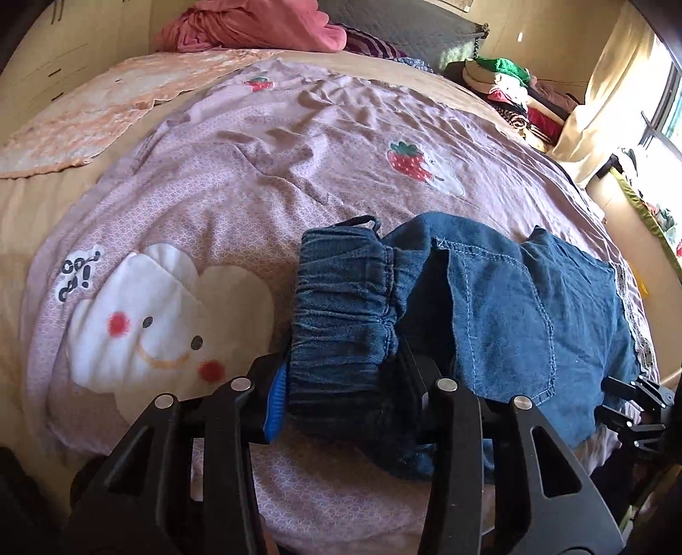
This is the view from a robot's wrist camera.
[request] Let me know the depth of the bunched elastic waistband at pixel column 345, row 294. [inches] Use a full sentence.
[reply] The camera sees the bunched elastic waistband at pixel column 345, row 294 at a depth of 3.7 in.
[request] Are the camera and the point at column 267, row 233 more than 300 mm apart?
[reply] no
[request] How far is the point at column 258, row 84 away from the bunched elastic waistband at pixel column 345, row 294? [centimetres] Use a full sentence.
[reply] The point at column 258, row 84 and the bunched elastic waistband at pixel column 345, row 294 are 43.5 cm apart.
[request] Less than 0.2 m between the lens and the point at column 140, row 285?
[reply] yes
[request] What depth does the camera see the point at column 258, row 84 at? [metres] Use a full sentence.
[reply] Seen from the camera, the point at column 258, row 84 lies at a depth of 0.346 m.
